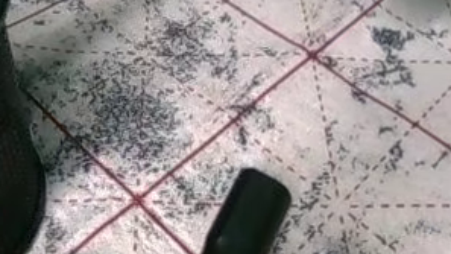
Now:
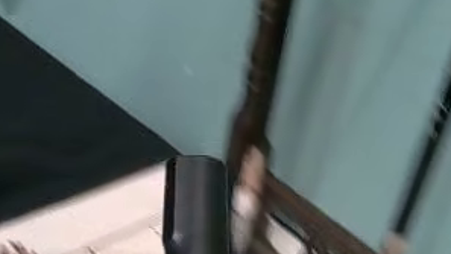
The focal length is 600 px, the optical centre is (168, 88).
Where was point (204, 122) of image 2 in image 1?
out of view
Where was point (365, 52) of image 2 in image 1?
out of view
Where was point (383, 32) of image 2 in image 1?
out of view
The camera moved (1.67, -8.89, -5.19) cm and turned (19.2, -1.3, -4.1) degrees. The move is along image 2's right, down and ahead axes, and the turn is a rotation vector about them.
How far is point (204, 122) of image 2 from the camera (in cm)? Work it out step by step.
Match in image 1: out of view, so can't triangulate
Estimated depth ~ 70.3 cm
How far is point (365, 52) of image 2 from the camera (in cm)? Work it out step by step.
Match in image 1: out of view, so can't triangulate
Estimated depth ~ 50.8 cm
